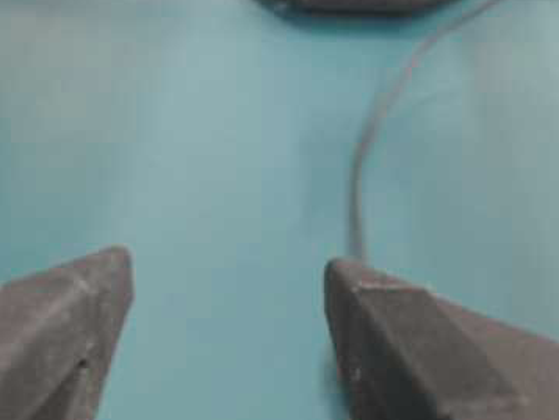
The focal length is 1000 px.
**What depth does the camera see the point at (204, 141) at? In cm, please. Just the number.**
58.5

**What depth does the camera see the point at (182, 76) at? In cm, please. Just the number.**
63.9

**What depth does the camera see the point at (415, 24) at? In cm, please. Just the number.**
68.9

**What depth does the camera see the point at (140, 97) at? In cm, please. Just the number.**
61.9

